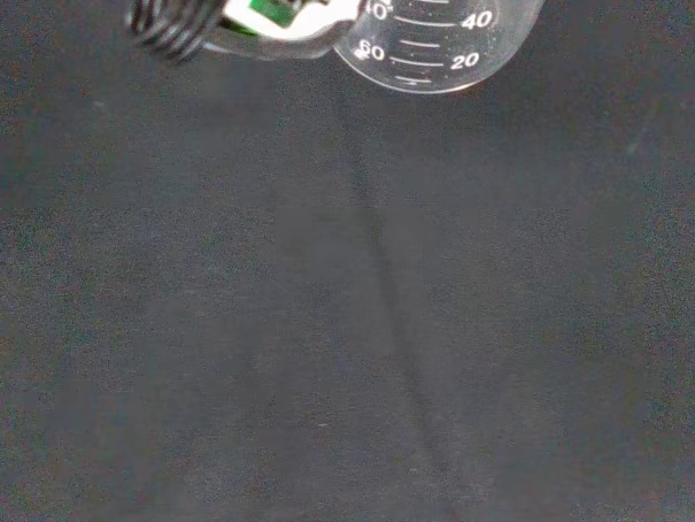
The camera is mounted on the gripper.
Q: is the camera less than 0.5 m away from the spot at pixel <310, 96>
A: yes
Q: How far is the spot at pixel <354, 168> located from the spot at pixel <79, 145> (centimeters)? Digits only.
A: 9.9
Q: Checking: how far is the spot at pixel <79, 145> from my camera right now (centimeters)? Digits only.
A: 25.0
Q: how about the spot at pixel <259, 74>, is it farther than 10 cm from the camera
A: yes
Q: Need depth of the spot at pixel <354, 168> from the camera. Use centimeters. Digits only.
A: 26.8
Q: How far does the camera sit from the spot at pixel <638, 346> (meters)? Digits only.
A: 0.263
